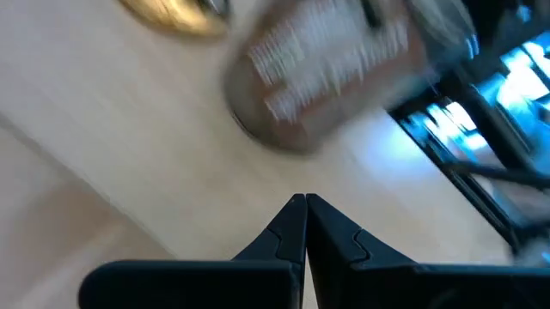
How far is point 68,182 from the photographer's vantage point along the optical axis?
216mm

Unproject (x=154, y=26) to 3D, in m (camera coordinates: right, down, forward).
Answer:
(-0.061, -0.065, 0.137)

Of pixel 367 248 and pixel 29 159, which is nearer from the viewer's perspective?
pixel 367 248

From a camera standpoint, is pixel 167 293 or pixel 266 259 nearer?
pixel 167 293

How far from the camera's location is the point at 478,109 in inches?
31.76

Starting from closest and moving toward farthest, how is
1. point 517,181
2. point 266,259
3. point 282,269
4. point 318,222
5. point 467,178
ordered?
point 282,269
point 266,259
point 318,222
point 517,181
point 467,178

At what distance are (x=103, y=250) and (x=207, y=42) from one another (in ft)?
0.57

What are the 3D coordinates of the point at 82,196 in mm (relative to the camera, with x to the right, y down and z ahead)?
(-154, 31, 218)

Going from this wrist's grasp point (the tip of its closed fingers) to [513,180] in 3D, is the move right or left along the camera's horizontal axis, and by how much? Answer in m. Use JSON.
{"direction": "right", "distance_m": 0.436}

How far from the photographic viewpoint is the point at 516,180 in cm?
51.8

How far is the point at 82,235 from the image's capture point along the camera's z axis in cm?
20.7

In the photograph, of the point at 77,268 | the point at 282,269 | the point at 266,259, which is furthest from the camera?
the point at 77,268

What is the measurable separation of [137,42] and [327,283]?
130 millimetres

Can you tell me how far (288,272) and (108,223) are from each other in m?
0.23

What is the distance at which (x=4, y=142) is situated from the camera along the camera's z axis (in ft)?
0.67

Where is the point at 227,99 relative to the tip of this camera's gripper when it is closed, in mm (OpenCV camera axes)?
(-36, -48, 32)

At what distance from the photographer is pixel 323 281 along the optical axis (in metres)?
0.08

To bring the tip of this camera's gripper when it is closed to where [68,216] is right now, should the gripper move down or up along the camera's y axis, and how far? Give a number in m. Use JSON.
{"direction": "down", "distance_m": 0.026}

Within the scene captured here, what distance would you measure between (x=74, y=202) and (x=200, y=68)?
0.526 feet

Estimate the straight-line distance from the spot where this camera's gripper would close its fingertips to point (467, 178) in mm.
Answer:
644

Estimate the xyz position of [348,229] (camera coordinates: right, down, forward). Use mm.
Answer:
(19, 19, 74)

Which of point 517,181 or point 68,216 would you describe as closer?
point 68,216

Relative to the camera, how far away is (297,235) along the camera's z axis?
0.230 feet

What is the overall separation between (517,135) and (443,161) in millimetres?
427

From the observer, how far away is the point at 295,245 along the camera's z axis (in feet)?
0.21

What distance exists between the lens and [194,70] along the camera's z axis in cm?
13.8

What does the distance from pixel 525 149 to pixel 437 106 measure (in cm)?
48.9
